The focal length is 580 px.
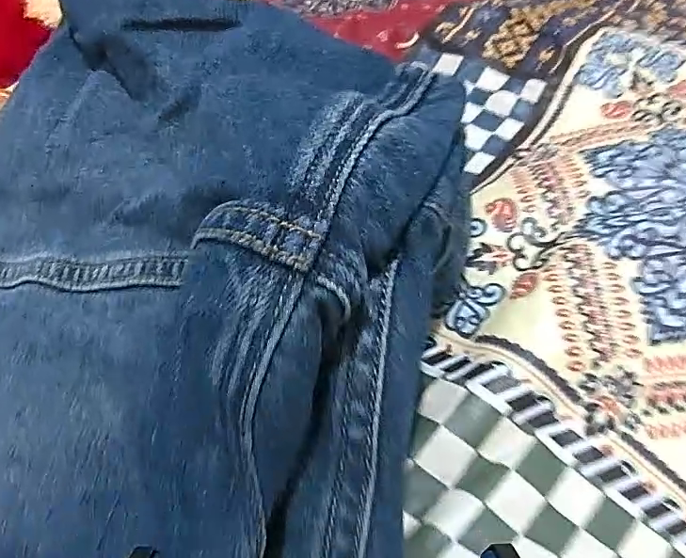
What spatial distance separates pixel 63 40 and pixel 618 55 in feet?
0.943

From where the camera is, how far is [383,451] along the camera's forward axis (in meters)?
0.141

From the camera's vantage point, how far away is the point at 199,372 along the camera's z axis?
0.127 m

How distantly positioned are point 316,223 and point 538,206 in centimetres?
12.7

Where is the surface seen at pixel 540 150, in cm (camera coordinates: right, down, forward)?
(9.1, -6.3, 25.7)

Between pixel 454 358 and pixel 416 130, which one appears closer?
pixel 416 130

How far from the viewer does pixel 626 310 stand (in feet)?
0.640

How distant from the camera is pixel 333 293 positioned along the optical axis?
0.139m

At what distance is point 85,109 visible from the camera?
21.0cm

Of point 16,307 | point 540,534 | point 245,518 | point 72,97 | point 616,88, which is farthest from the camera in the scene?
point 616,88

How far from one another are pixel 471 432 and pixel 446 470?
0.61 inches

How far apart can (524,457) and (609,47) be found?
0.255 metres

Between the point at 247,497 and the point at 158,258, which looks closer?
the point at 247,497

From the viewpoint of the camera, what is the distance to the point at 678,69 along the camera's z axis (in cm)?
27.3

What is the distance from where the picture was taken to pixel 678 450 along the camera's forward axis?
0.161 metres

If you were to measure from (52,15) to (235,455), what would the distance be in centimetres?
49.5

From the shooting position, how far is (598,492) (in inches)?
6.14

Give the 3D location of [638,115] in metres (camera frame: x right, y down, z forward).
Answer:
(0.146, -0.089, 0.257)

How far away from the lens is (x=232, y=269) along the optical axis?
0.135m

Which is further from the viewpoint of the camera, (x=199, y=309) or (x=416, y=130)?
(x=416, y=130)

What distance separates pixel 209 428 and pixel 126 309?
0.187 feet

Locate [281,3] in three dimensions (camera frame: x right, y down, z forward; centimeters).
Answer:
(-4.3, -21.1, 40.1)

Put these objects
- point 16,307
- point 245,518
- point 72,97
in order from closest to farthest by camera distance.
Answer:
point 245,518
point 16,307
point 72,97
